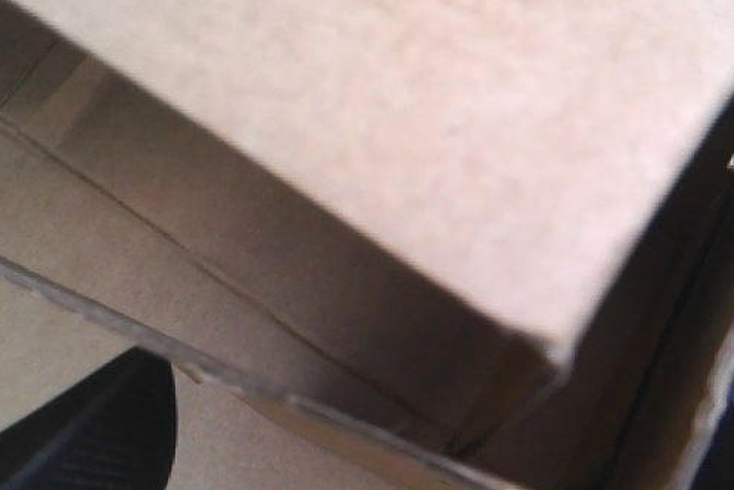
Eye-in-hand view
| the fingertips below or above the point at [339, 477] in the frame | Above. |
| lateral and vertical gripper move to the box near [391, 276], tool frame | Left by 0.4in, down by 1.6in. |
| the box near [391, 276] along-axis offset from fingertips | 5.2in. |
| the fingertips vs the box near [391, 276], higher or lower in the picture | Lower. |
